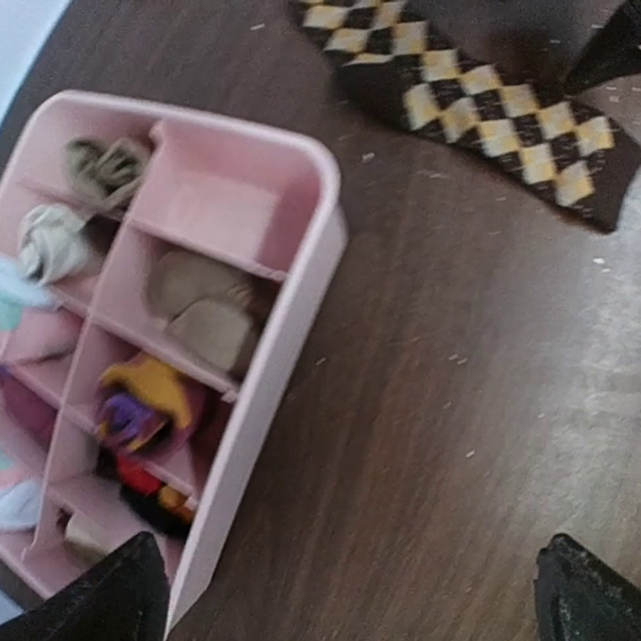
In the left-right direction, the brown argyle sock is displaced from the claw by 3.5 cm right.
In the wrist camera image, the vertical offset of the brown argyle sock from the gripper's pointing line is 14.1 cm up.
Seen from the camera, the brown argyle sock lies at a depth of 27.5 cm.
